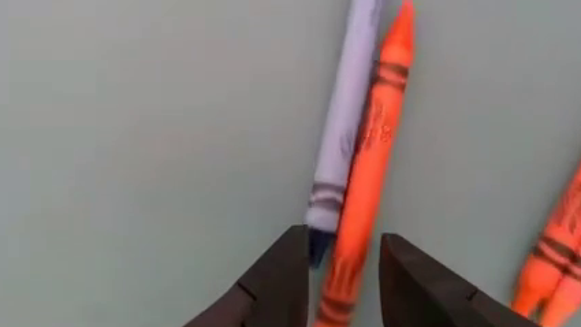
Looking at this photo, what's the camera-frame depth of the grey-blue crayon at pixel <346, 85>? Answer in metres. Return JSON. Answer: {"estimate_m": 0.108}
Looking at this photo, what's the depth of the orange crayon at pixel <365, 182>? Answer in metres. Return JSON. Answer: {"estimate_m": 0.106}
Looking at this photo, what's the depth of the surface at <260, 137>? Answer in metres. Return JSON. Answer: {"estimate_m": 0.110}
